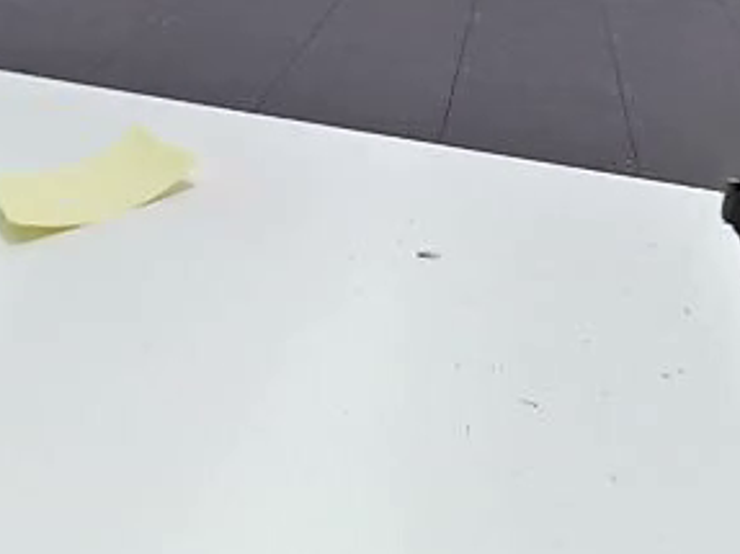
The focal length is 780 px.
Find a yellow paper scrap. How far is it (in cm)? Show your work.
Pixel: (127, 176)
Endpoints: (3, 215), (185, 149)
Span in pixels = √((185 - 3)² + (215 - 149)²) = 194 px
Physical span ≈ 9.7 cm
Depth = focal length × physical span / span in pixels = 780 × 9.7 / 194 = 39.0 cm
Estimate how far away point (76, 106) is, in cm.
45.8
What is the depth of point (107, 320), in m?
0.303
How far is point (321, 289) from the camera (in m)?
0.332
